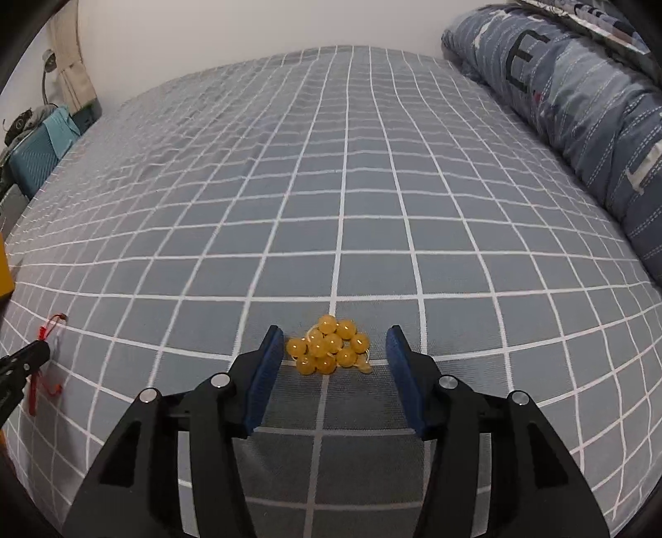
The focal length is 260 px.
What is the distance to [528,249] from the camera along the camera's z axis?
0.531 ft

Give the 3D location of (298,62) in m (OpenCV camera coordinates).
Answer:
(-0.109, -0.567, 0.521)

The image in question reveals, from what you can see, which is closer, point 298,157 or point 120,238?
point 120,238

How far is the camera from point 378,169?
0.778 feet

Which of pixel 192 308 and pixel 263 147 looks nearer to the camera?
pixel 192 308

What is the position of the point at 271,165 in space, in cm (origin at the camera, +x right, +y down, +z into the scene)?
(-7.1, -11.2, 25.2)

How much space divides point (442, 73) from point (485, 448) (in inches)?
28.82

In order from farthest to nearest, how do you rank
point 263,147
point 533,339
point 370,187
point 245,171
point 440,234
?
point 263,147 → point 245,171 → point 370,187 → point 440,234 → point 533,339

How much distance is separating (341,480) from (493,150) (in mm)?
388

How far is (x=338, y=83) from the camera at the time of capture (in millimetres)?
430

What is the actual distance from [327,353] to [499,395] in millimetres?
92

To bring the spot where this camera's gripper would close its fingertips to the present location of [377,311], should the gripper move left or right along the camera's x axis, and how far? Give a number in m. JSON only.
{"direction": "right", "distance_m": 0.020}

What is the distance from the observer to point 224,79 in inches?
20.39

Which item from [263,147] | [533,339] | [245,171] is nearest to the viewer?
[533,339]

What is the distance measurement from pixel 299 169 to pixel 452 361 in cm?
21.8

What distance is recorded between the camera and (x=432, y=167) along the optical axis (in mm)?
240

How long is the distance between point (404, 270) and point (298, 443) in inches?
4.54

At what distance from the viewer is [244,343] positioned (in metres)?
0.126

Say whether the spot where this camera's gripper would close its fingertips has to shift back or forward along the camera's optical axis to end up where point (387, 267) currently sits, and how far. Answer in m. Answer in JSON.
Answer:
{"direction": "forward", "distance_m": 0.028}

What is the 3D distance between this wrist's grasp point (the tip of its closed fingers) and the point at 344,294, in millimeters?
27

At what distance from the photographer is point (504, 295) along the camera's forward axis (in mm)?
137

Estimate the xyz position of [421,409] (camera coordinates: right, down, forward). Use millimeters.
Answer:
(25, 42, 67)

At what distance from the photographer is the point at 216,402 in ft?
0.204

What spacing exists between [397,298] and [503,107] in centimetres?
58.0

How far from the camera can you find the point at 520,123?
0.367 metres

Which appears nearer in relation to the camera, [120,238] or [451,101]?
[120,238]

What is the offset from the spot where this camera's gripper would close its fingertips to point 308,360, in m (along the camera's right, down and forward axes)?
(-0.015, 0.007, -0.013)
